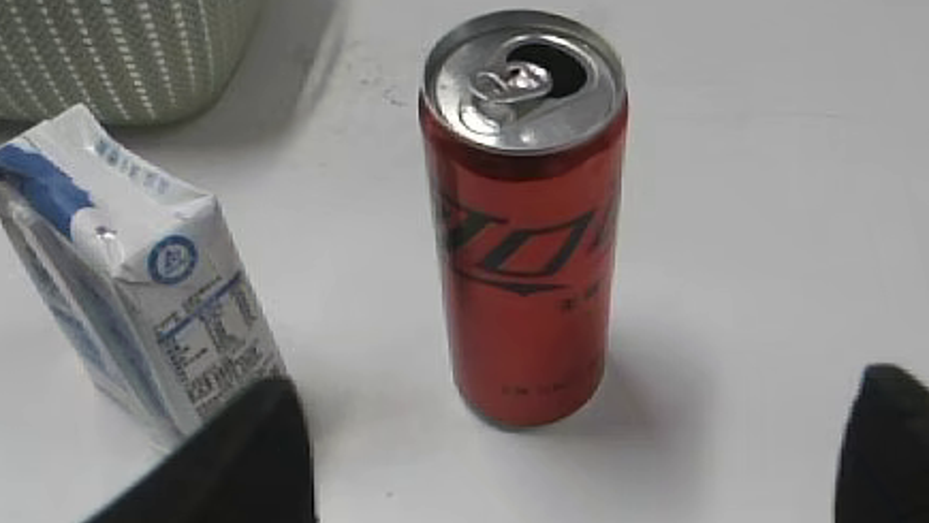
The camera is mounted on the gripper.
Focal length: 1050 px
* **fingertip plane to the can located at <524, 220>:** 13.8 cm
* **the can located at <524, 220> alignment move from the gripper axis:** left 1.2 cm and down 2.9 cm
